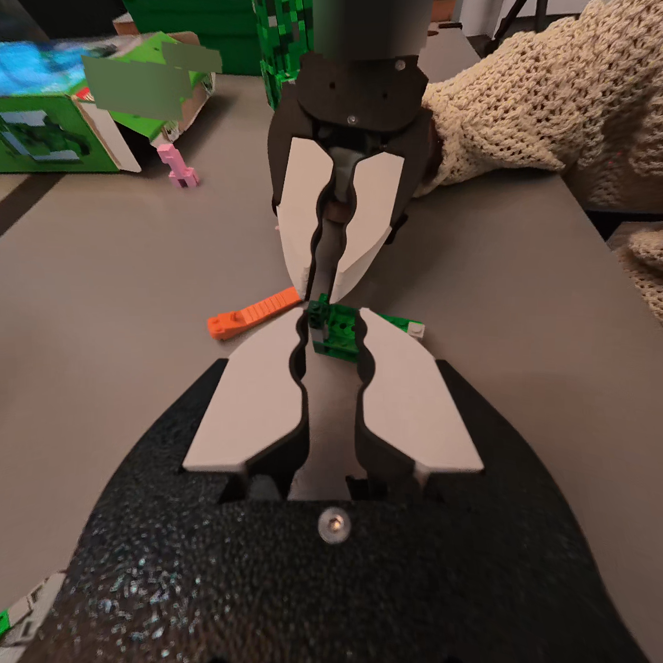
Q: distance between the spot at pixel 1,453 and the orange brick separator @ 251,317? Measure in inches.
Approx. 6.5 in.
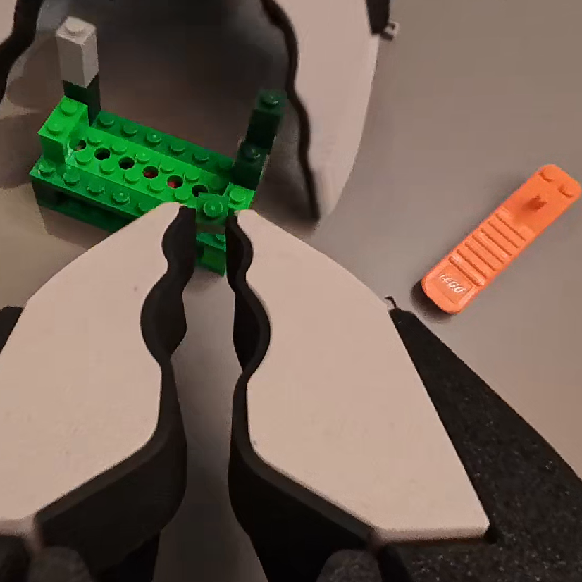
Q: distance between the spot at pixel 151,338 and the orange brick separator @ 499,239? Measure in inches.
Approx. 5.7 in.
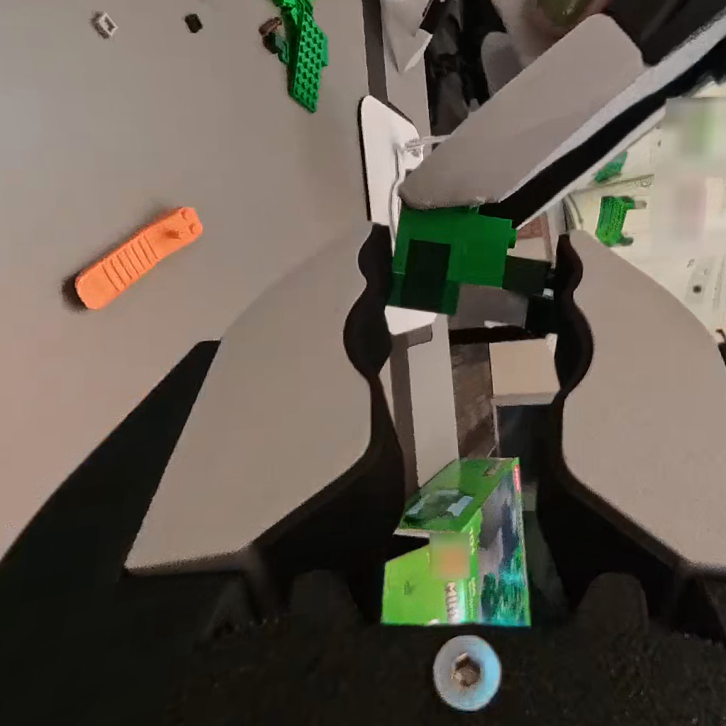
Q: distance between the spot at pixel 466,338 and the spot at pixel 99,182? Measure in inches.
Approx. 50.8 in.
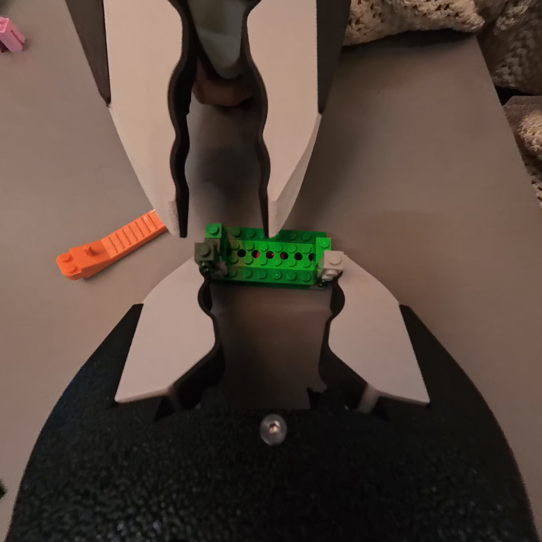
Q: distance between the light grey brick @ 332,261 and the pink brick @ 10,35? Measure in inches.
Approx. 12.1 in.
